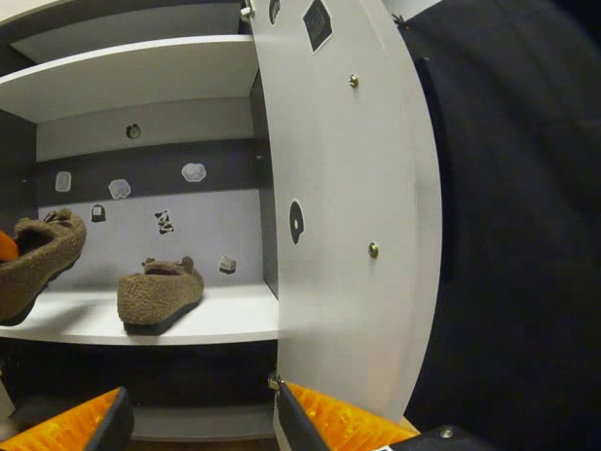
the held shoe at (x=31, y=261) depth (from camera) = 0.247 meters.
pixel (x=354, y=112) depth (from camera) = 0.164 meters.
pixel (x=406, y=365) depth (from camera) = 0.129 meters.
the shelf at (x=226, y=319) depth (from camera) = 0.419 meters.
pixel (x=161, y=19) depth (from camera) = 0.473 meters.
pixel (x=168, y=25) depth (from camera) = 0.503 meters.
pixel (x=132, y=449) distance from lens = 0.378 meters.
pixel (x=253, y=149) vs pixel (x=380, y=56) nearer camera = Pixel (x=380, y=56).
